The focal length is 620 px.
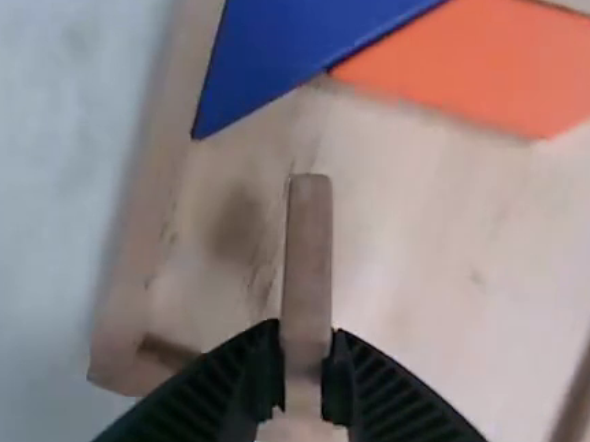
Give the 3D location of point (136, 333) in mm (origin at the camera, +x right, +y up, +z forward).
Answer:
(-41, -29, 162)

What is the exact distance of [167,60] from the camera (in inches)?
5.96

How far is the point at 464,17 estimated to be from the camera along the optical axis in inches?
5.42

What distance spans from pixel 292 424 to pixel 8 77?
0.371 ft

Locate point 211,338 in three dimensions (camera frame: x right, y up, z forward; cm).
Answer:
(-2.2, -3.1, 16.1)

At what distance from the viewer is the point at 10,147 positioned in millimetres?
160

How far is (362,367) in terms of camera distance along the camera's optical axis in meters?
0.109

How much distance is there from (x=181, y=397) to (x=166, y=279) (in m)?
0.063

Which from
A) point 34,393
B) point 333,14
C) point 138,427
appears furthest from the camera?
point 34,393

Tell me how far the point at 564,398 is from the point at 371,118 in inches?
3.32

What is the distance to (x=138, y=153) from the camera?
0.157 metres

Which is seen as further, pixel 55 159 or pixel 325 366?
pixel 55 159

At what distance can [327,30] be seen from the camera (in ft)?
0.466

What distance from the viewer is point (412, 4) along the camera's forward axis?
13.9 centimetres

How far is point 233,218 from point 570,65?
8.5cm

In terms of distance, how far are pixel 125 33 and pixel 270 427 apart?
105 millimetres

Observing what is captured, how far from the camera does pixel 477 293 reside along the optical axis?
5.95 inches

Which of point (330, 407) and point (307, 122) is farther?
point (307, 122)

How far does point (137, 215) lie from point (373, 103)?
0.064 meters

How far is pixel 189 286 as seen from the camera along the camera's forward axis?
160mm

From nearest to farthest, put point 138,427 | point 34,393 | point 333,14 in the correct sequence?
point 138,427 → point 333,14 → point 34,393

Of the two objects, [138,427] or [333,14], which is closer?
[138,427]

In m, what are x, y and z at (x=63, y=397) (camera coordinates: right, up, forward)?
(-0.063, -0.048, 0.169)
